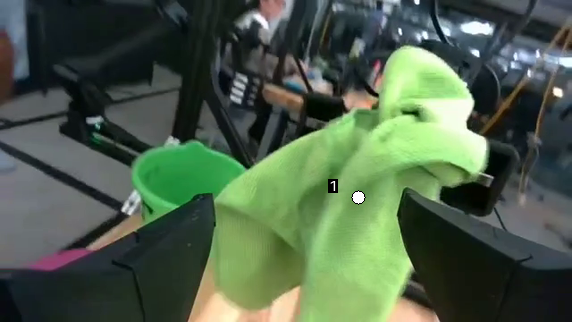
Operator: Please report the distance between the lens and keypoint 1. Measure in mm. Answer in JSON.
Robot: {"answer_mm": 148}
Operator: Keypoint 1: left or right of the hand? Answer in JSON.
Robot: {"answer": "right"}
